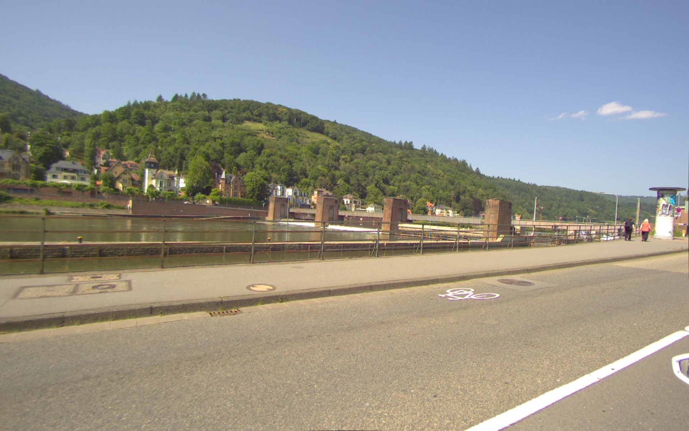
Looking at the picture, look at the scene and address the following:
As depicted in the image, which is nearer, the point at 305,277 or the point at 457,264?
the point at 305,277

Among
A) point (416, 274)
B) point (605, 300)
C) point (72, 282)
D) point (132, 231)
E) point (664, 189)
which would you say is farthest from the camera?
point (664, 189)

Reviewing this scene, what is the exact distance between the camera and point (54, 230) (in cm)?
663

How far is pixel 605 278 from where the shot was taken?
9.33 m

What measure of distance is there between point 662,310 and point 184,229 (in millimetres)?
9267

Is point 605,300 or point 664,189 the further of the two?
point 664,189

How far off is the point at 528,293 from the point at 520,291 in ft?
0.66

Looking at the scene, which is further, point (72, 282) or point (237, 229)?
point (237, 229)

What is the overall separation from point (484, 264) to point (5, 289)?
1056cm

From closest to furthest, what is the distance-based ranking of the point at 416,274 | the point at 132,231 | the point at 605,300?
the point at 605,300 → the point at 132,231 → the point at 416,274

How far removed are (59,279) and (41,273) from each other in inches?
26.0

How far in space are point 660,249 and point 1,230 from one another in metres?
26.2

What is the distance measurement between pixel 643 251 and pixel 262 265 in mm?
18725

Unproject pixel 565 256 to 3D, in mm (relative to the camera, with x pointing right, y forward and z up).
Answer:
(8218, 13310, -1382)

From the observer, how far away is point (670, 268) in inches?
470

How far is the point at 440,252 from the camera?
475 inches

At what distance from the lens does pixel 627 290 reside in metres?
7.75

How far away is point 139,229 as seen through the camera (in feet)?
24.2

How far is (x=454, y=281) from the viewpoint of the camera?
27.8ft

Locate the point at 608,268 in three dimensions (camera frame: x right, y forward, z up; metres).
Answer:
(8.41, 11.39, -1.57)

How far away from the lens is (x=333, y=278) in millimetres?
7413

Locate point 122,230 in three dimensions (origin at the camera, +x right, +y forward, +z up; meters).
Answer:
(-4.59, 7.24, -0.25)

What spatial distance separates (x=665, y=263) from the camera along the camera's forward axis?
12.9 m
